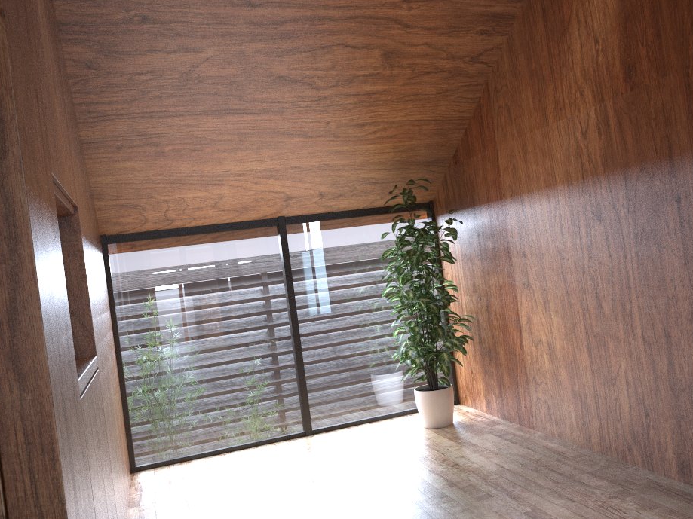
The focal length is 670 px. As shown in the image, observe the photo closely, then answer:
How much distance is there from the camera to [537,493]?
10.0 ft

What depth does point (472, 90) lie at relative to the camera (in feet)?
13.6

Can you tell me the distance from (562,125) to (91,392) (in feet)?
8.43

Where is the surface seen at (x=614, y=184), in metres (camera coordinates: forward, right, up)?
(3.13, 1.27, 0.36)

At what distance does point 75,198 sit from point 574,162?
2.38m

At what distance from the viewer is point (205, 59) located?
11.2 ft

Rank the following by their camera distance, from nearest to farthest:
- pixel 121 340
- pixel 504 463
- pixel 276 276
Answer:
pixel 504 463
pixel 121 340
pixel 276 276

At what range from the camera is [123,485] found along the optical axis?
3.50 m

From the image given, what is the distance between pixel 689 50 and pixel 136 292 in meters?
3.48

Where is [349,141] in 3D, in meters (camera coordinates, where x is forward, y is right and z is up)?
(4.25, 0.02, 0.75)

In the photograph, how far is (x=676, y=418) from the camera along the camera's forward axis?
294 cm

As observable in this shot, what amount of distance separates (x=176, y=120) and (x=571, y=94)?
212 centimetres

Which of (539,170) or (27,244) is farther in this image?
(539,170)

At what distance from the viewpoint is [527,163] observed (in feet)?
12.5

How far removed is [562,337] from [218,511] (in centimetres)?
205

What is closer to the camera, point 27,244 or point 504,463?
point 27,244

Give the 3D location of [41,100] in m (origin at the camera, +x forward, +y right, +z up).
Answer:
(2.02, -0.91, 0.48)

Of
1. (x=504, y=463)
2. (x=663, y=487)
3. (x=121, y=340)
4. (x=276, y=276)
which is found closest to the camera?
(x=663, y=487)

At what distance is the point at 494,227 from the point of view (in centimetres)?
425

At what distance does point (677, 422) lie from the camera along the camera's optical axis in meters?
2.93

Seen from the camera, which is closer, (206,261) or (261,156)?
(261,156)

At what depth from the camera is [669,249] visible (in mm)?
2854

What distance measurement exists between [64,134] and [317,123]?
1695 millimetres
